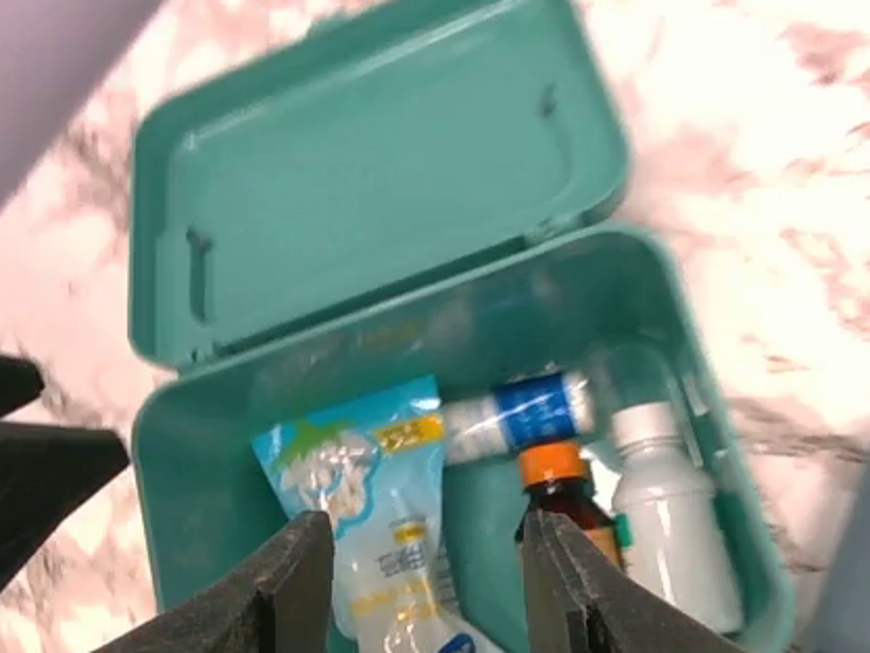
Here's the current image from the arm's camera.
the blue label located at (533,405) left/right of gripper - Right.
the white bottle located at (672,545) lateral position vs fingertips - Right: 93 millimetres.
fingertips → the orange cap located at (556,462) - 216 millimetres.
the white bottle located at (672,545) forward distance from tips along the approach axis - 93 millimetres.
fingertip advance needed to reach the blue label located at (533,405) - 163 millimetres.
